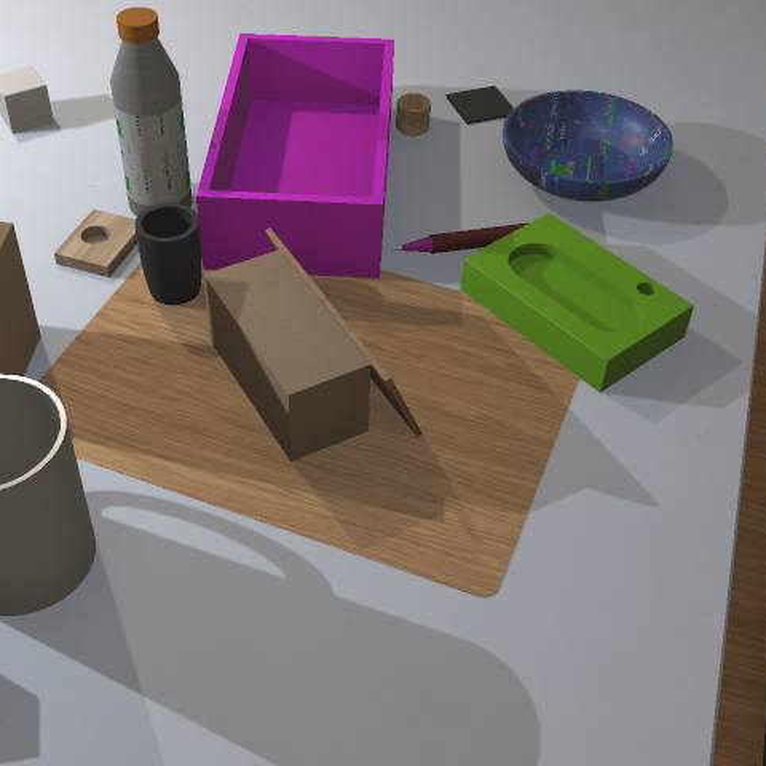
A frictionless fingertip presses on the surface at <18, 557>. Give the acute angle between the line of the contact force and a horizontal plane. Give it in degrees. 0
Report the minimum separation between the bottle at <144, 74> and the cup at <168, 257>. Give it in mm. 64
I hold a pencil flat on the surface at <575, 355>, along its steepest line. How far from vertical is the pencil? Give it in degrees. 0
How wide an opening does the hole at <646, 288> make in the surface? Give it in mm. 14
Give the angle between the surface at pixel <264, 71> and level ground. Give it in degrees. 90
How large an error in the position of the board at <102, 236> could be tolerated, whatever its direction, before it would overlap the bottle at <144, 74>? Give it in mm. 15
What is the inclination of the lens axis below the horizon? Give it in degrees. 45
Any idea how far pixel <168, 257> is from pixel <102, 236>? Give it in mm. 118
